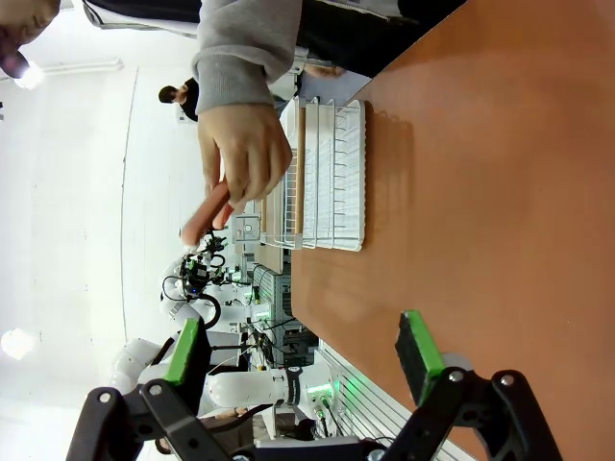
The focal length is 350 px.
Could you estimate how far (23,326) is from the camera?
3709 millimetres

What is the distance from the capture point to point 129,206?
14.604 ft

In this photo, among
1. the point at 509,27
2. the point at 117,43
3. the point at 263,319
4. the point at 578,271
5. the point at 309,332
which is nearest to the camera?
the point at 578,271

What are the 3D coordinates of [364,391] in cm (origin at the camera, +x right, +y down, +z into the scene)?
(14.8, 40.4, 84.4)

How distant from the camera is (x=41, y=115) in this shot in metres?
3.84

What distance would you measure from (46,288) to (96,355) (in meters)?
1.20

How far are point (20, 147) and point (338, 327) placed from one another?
5378mm

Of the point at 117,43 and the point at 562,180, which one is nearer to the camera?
the point at 562,180

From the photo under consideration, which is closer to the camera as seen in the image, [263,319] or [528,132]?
[528,132]

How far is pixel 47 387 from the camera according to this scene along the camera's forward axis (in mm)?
3771

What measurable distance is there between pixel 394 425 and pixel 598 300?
1.963 ft

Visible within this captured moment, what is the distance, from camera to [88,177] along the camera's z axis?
419.5 centimetres

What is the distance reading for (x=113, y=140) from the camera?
4.35 meters

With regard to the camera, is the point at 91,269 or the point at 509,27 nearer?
the point at 509,27

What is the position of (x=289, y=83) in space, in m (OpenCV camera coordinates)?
(-0.255, -2.135, 4.518)

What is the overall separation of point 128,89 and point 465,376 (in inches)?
219.62

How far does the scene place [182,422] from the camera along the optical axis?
3.28 inches

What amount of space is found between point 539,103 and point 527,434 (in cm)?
34.0

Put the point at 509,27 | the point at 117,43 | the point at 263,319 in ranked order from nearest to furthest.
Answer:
the point at 509,27
the point at 263,319
the point at 117,43

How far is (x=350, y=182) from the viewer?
0.69 m

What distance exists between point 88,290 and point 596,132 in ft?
17.15

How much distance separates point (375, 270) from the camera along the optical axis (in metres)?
0.64

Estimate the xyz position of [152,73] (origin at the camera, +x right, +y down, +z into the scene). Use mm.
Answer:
(-2384, -2504, 4565)
